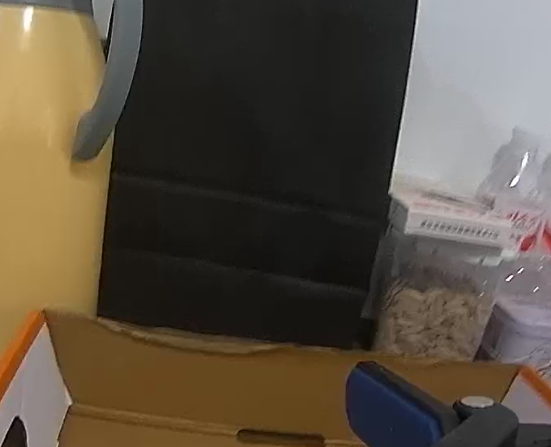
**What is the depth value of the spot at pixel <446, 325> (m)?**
0.51 meters

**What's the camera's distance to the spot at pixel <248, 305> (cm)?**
52 centimeters

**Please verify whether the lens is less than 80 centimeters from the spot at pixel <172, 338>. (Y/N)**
Y

